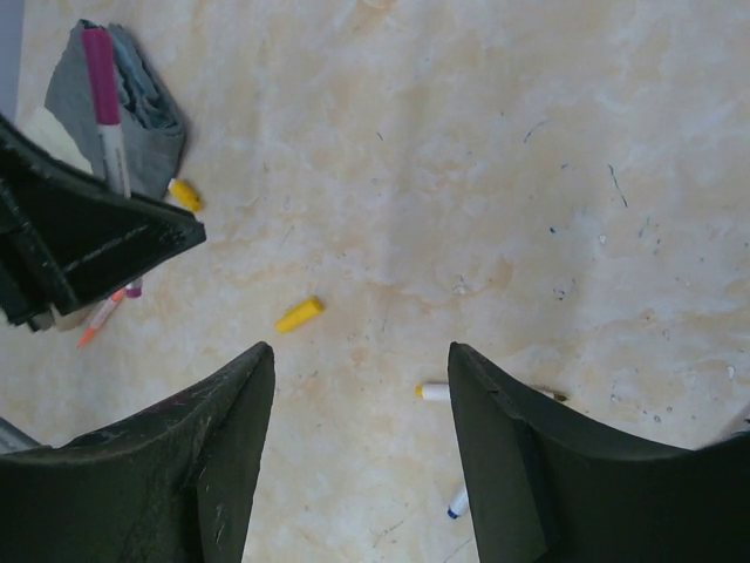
Tell me how far the end effector's fingertips are from the yellow cap at (311, 307). No need to be exact. Answer: Approximately 185 millimetres
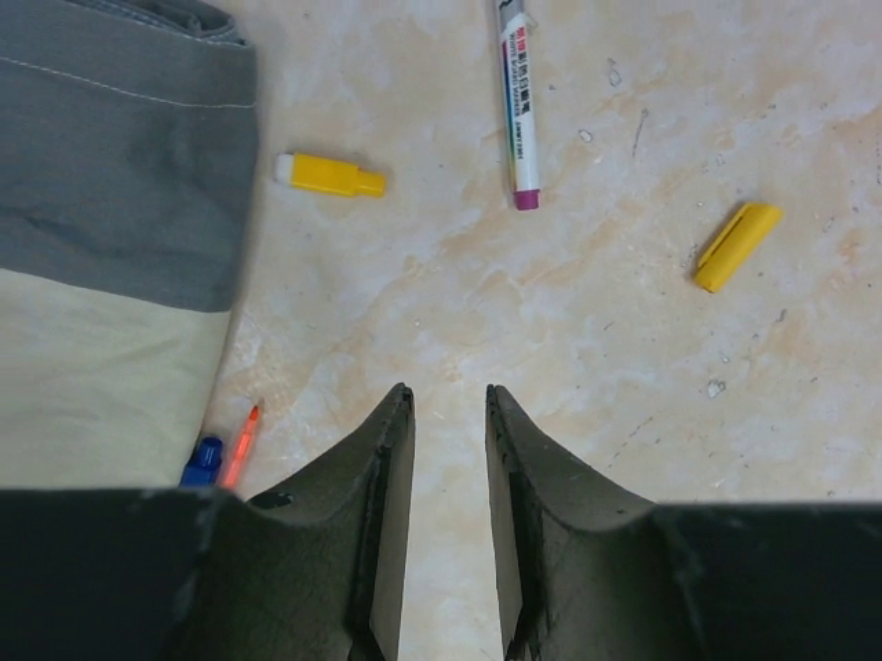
Tell me how far the end effector's fingertips are from the white pen at (516, 54). No need to be exact. Answer: Approximately 132 millimetres
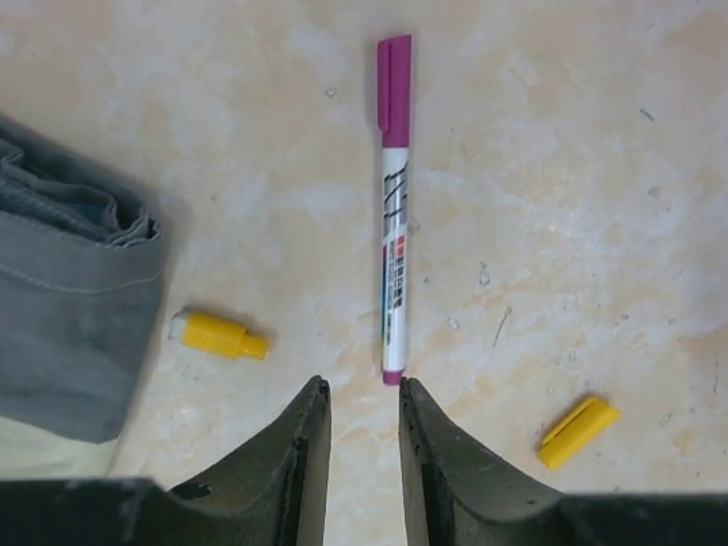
Tell me how far the end effector's fingertips are from the yellow cap at (594, 415). No need to be exact. Answer: Approximately 141 millimetres
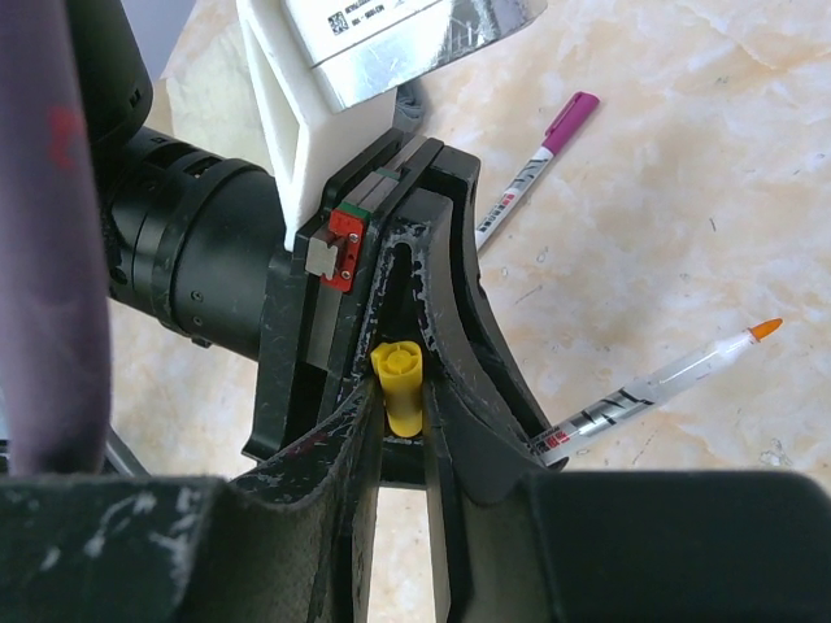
Tell me how far the end effector's fingertips are from the yellow cap at (396, 362). No need to be exact. Answer: Approximately 23 millimetres
